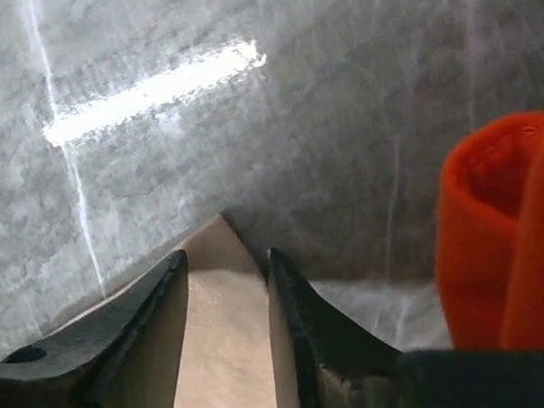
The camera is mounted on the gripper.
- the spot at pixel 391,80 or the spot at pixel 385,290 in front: the spot at pixel 391,80
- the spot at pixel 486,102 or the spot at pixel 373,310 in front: the spot at pixel 486,102
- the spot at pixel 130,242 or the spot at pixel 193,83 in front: the spot at pixel 193,83
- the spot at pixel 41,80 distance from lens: 14 cm
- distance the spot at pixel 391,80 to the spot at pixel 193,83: 5 cm
